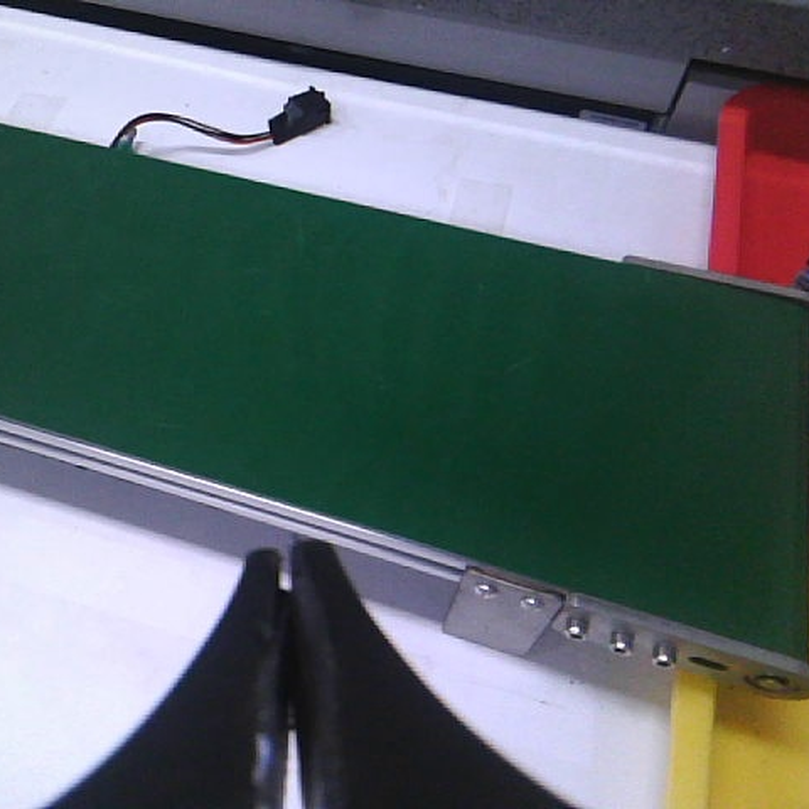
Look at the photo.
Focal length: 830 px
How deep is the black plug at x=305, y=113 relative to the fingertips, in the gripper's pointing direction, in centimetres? About 42.0 centimetres.
